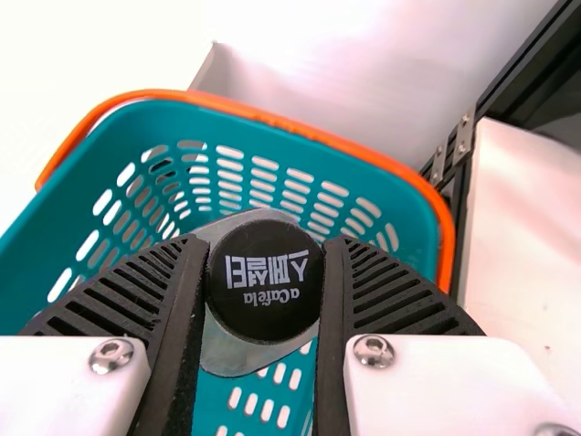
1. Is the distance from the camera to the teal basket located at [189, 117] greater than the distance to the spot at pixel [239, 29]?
no
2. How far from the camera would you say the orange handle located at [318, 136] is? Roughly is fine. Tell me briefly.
The orange handle located at [318, 136] sits about 29 centimeters away.
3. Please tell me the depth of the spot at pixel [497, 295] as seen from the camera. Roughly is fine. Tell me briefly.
30 centimeters from the camera.
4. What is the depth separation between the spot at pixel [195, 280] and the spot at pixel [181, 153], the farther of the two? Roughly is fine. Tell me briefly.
Around 23 centimeters deeper.
